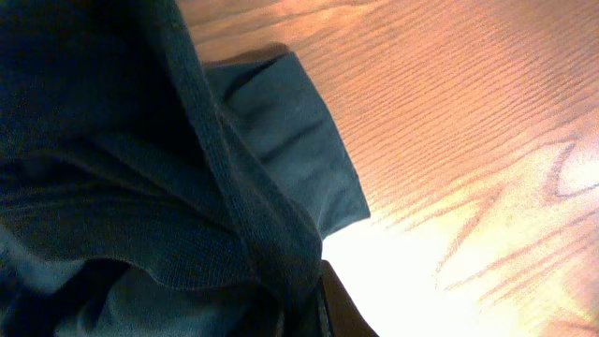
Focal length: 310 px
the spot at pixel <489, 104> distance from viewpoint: 0.253 metres
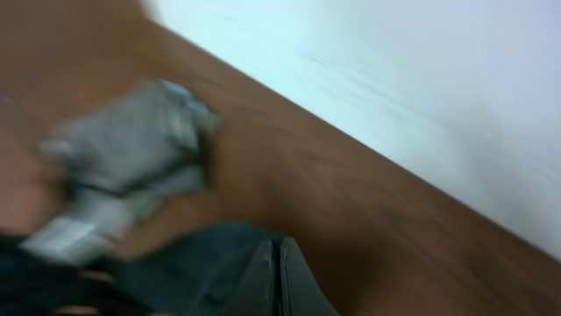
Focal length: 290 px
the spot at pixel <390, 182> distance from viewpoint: 0.542 metres
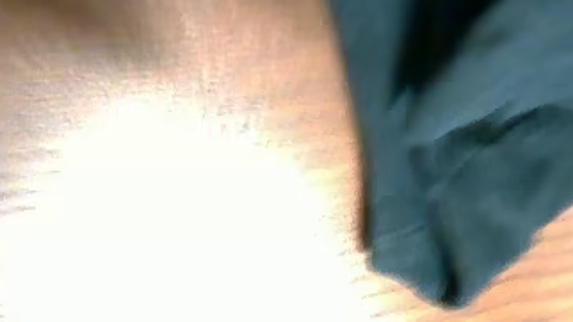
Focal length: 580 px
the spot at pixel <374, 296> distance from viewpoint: 0.186 metres
